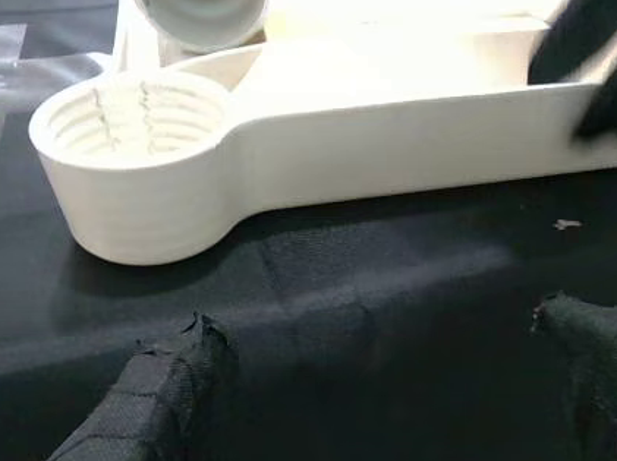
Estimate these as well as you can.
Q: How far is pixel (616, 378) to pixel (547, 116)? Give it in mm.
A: Straight line: 153 millimetres.
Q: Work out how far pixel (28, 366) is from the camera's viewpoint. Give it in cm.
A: 18 centimetres or so.
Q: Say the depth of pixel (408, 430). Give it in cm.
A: About 22 centimetres.
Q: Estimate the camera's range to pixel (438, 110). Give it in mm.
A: 203 millimetres.
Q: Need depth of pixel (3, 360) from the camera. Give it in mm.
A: About 179 millimetres.
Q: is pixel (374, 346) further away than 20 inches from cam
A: no
